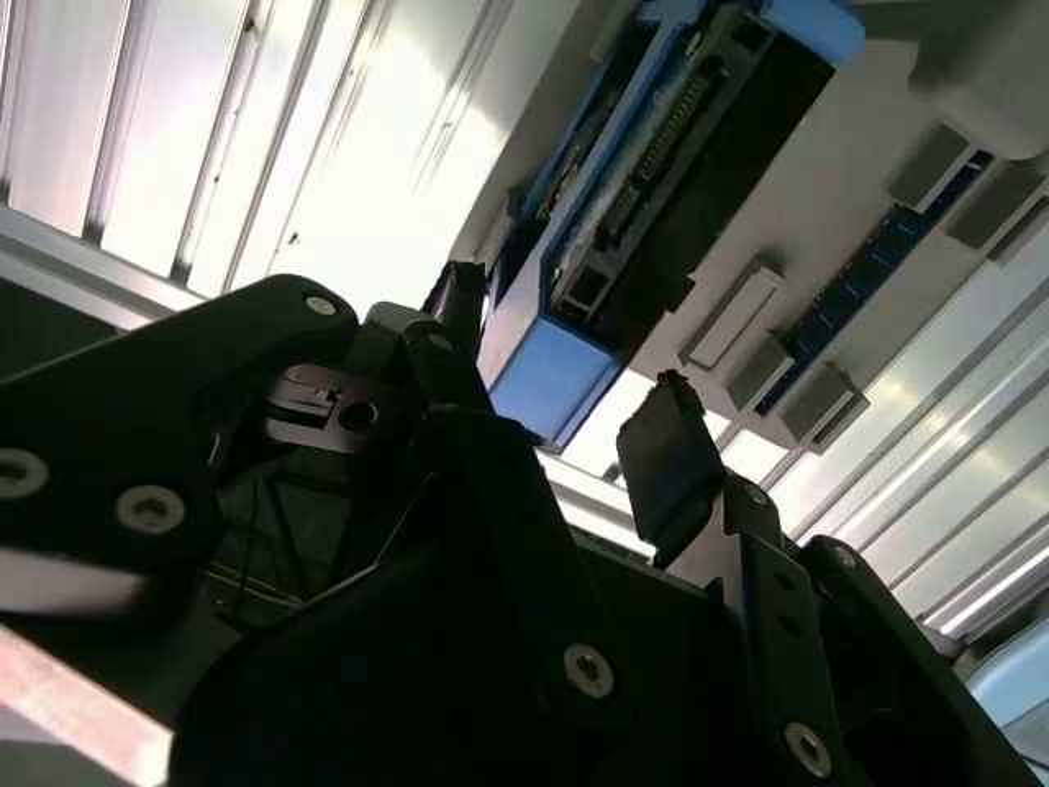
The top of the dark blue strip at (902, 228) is 3.0 cm above the table.
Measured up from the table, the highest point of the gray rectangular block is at 3.0 cm.
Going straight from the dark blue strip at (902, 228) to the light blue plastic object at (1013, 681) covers 31.3 cm.
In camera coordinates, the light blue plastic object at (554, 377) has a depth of 14.5 cm.
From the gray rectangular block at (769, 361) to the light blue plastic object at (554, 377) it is 18.6 cm.
